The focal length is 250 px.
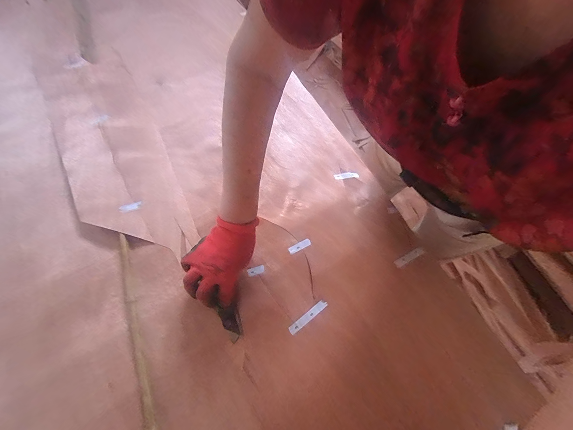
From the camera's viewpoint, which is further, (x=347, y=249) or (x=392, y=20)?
(x=347, y=249)

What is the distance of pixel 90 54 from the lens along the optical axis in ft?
2.25

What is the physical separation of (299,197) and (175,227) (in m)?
0.25

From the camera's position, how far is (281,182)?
0.53 m

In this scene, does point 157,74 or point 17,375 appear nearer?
point 17,375

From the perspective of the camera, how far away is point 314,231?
0.48 meters

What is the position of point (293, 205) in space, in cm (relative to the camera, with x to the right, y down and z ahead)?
(1.3, -1.9, 50.2)

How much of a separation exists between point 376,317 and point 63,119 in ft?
2.67

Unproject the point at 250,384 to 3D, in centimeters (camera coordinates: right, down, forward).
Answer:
(-5.6, 26.6, 39.6)

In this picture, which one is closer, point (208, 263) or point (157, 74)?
point (208, 263)

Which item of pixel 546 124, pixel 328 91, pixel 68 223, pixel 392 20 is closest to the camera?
pixel 546 124

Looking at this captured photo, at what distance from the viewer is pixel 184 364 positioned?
1.329 feet

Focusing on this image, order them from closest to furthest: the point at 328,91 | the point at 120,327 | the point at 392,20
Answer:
1. the point at 392,20
2. the point at 120,327
3. the point at 328,91

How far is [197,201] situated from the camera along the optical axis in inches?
20.18

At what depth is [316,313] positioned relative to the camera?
42.9 cm

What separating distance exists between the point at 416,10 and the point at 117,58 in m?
0.79

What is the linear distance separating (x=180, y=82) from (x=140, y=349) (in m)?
0.61

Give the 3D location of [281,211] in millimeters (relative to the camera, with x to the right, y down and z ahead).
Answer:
(-9, -7, 498)

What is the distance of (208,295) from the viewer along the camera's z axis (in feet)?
1.30

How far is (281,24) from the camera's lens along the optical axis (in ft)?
0.92

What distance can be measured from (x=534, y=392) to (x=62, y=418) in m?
0.73

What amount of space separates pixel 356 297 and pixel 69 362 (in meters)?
0.49

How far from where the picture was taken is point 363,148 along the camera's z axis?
4.778 ft
